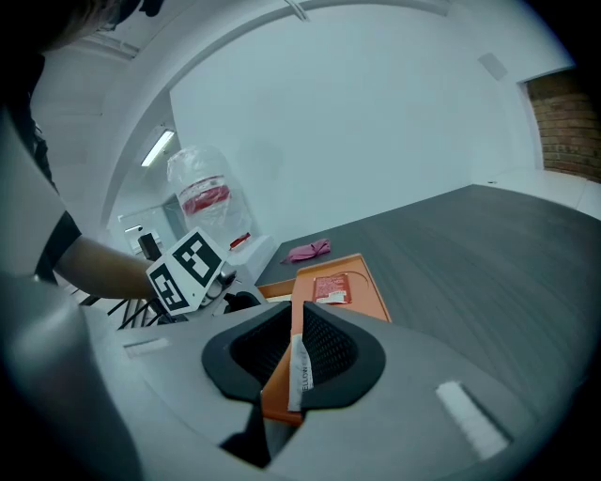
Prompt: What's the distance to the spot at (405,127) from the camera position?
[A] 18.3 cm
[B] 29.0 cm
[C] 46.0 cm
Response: [C]

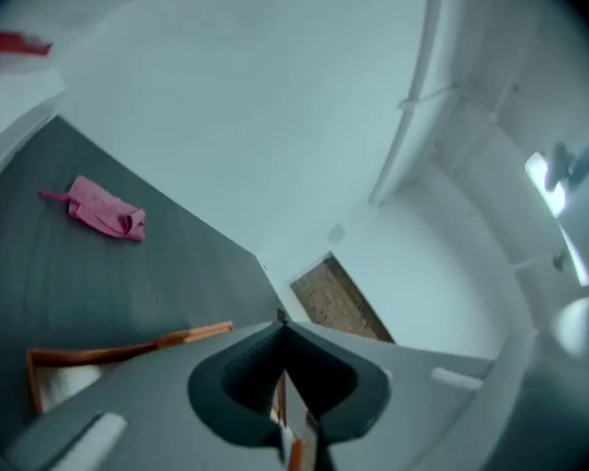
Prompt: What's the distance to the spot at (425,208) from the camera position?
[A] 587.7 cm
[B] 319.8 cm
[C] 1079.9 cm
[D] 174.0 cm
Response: [D]

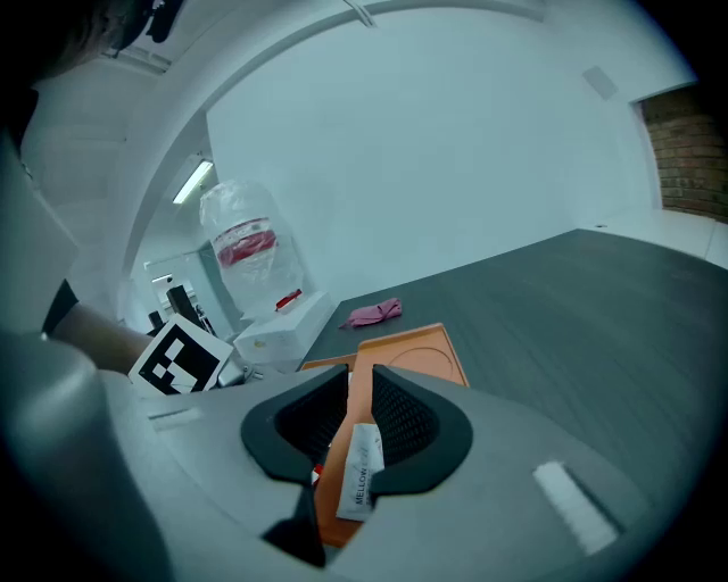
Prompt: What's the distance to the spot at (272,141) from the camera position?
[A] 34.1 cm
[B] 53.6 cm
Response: [B]

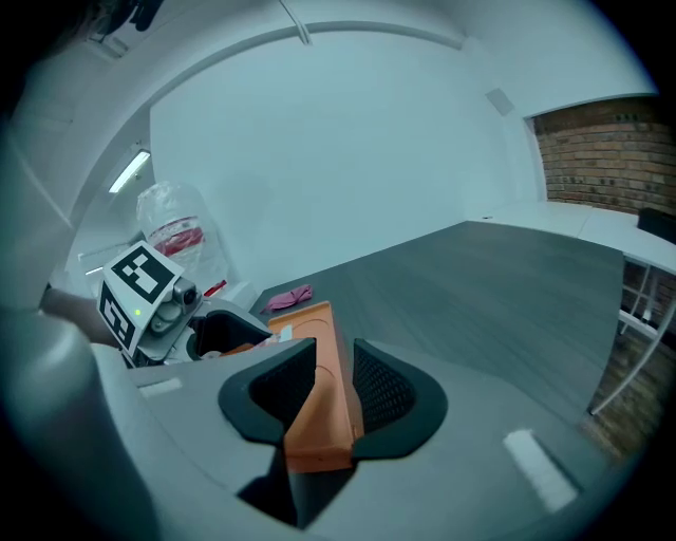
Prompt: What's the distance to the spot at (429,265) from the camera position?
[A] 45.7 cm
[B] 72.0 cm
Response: [A]

